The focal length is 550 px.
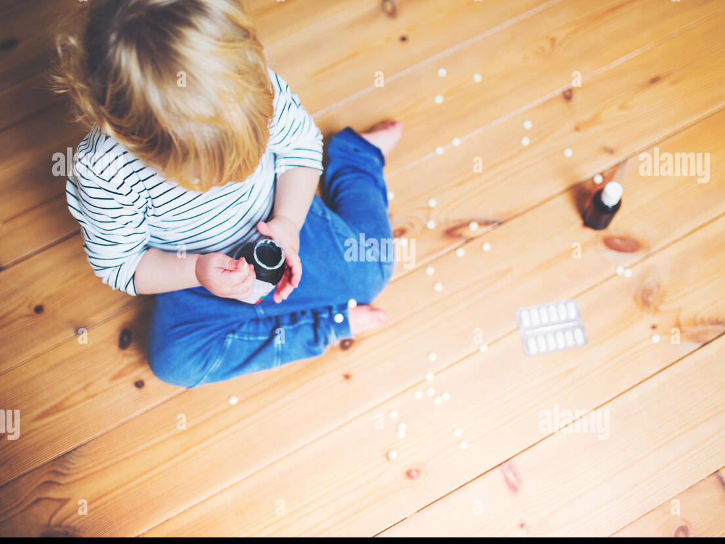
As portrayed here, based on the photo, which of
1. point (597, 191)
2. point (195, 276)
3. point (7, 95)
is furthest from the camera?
point (7, 95)

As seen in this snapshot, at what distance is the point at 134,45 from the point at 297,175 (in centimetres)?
39

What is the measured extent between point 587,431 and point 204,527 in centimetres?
75

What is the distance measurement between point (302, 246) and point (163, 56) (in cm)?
47

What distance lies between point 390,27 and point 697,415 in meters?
1.05

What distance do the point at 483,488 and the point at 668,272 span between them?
1.87ft

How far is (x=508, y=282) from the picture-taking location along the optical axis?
3.63 ft

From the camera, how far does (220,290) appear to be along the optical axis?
0.87 meters

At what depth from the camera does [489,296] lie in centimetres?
110

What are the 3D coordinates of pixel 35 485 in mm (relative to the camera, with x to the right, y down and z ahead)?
(-623, 408, 1059)

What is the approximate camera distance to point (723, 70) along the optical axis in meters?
1.21

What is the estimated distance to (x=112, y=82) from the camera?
608 mm

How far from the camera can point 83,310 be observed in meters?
1.13

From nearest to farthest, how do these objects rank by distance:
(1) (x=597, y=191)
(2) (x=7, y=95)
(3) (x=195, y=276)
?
(3) (x=195, y=276), (1) (x=597, y=191), (2) (x=7, y=95)

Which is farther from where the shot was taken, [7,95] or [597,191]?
[7,95]

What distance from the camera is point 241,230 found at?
37.4 inches

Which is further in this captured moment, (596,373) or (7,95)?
(7,95)

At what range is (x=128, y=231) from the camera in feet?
2.69

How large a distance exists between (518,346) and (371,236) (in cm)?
36

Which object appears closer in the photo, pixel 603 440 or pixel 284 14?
pixel 603 440

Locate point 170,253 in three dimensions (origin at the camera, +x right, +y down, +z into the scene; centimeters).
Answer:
(-31, -3, 91)

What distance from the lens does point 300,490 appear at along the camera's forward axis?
1.03m

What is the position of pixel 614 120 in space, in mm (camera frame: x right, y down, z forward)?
(549, -329, 1185)
